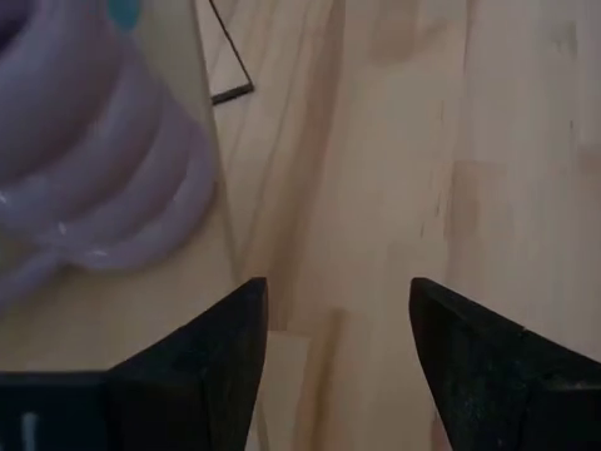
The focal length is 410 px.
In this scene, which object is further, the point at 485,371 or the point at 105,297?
the point at 105,297

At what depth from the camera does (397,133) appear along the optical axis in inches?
13.94

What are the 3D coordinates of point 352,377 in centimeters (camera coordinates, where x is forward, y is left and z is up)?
(28.4, -3.7, -10.7)

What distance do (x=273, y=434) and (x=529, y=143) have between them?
0.297 m

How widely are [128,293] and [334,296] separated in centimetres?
16.7

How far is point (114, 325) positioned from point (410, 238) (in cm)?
21.9

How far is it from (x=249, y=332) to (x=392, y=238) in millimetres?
250

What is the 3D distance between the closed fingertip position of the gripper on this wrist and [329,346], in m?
0.199

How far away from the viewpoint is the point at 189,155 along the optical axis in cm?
17.1

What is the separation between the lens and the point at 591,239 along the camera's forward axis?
11.17 inches

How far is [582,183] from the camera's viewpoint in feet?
0.987

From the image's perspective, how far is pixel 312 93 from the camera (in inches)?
15.47

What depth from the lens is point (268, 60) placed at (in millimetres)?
423

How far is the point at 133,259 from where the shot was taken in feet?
0.550

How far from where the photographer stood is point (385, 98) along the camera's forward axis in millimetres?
372

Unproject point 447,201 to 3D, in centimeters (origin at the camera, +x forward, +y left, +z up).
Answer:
(32.0, -11.7, 1.9)

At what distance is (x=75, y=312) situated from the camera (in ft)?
0.599

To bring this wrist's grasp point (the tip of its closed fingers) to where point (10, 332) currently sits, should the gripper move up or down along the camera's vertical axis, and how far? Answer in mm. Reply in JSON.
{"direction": "down", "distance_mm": 29}

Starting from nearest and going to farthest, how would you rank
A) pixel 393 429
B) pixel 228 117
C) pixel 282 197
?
pixel 393 429
pixel 282 197
pixel 228 117

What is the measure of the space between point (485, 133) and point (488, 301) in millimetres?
142

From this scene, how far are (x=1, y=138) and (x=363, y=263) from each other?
24.9 centimetres

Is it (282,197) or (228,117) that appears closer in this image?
(282,197)

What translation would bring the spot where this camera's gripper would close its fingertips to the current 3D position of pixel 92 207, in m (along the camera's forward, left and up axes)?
(0.032, 0.085, 0.026)

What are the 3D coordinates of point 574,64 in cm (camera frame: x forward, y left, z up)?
(34.1, -23.5, 13.8)

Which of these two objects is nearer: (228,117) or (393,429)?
(393,429)

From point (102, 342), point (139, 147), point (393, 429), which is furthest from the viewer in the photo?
point (393, 429)

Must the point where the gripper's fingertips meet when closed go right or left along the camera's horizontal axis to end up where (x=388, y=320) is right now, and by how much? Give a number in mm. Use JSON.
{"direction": "right", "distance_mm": 52}
